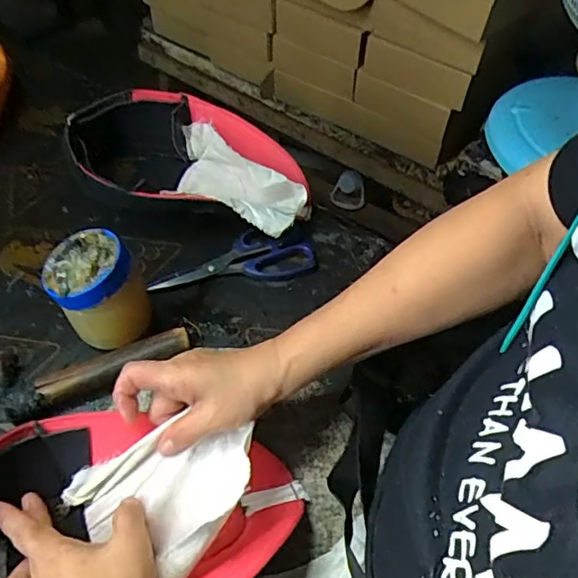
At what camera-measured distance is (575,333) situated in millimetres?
213

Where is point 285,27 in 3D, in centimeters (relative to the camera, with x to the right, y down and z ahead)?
(-0.7, -48.8, 100.7)

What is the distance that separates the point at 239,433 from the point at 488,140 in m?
0.618

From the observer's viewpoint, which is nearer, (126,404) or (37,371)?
(126,404)

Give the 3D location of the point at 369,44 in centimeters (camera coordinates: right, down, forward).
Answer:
(14.2, -43.0, 94.6)

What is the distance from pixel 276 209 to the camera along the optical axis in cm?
57.6

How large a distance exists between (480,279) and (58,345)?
39.9 cm

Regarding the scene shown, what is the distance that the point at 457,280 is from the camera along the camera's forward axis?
368 mm

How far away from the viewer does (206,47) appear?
4.328 feet

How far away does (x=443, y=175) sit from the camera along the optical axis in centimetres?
84.5

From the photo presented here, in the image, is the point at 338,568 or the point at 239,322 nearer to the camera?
the point at 338,568

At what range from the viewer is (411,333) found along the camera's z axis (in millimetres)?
386

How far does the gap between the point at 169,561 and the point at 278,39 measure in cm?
98.0

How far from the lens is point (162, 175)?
692 mm

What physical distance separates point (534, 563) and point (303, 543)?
253mm

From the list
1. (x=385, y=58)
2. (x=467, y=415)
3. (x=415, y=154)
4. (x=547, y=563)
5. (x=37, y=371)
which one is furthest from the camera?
(x=415, y=154)

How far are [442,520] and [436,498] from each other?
0.038ft

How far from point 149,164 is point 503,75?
62.1 cm

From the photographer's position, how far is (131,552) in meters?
0.335

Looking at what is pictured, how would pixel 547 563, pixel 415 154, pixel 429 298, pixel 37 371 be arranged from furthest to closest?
1. pixel 415 154
2. pixel 37 371
3. pixel 429 298
4. pixel 547 563

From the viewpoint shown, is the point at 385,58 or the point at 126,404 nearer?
the point at 126,404

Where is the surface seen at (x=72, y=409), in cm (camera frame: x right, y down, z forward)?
(-19.5, 10.8, 48.3)

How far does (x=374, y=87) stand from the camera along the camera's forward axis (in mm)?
1007
